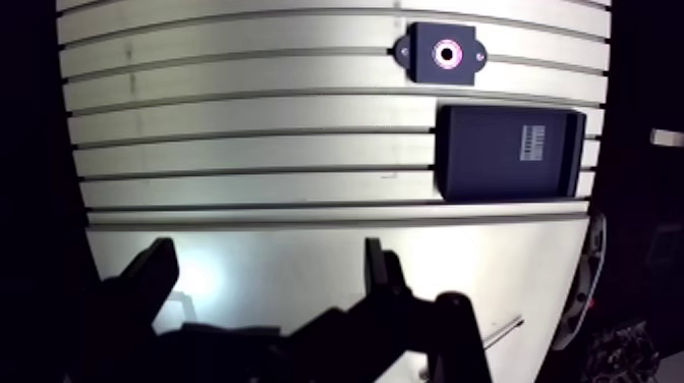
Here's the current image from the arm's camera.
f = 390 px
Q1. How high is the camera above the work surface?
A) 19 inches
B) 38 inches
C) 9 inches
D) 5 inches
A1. A

